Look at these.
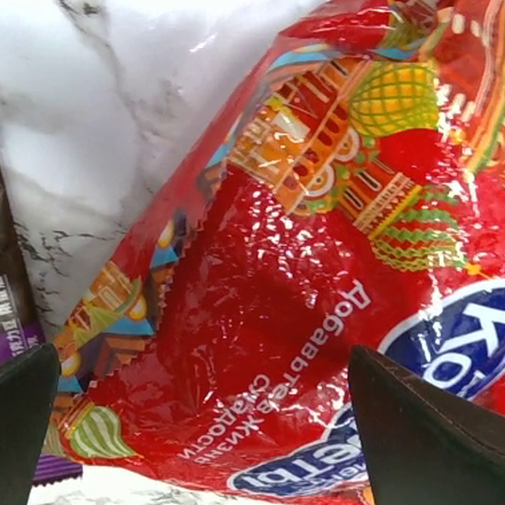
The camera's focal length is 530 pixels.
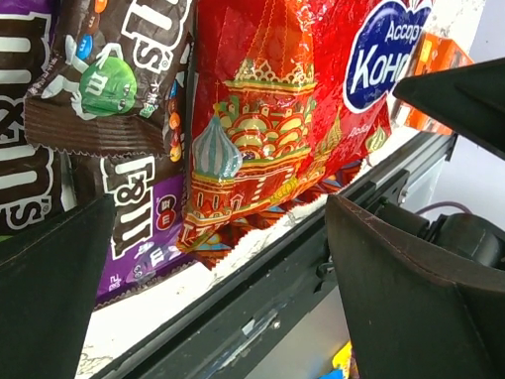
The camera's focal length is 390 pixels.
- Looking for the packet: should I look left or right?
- Left
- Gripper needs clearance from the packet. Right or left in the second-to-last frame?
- Left
